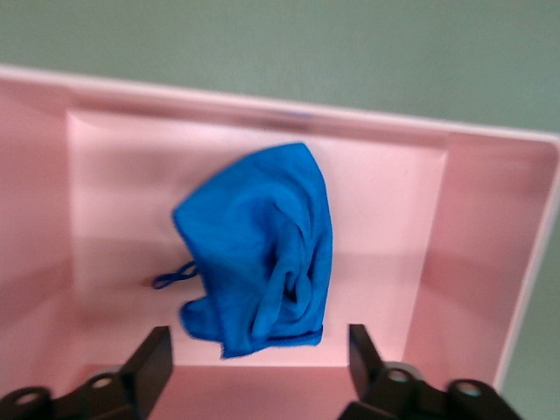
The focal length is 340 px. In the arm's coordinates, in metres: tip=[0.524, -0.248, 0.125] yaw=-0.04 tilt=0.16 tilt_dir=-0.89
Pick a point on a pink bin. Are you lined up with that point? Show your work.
Pink bin: at (444, 207)
Going straight down, the gripper lands at: (253, 258)
Error right in the image ≈ 0.163 m
Error up in the image ≈ 0.032 m
Image right, in the arm's axes = (cos(yaw), sin(yaw)) = (cos(-0.04), sin(-0.04)) = (0.999, -0.040)
Image up, in the arm's axes = (-sin(yaw), cos(yaw)) = (0.040, 0.999)
Move = error right * image right + error up * image up = 0.163 * (0.999, -0.040) + 0.032 * (0.040, 0.999) = (0.164, 0.025) m
Target = tip + move = (0.524, -0.248) + (0.164, 0.025) = (0.688, -0.223) m
Distance to move = sqrt(0.164^2 + 0.025^2) = 0.166 m
Lined up (within 0.02 m)? 0.166 >= 0.02, so no
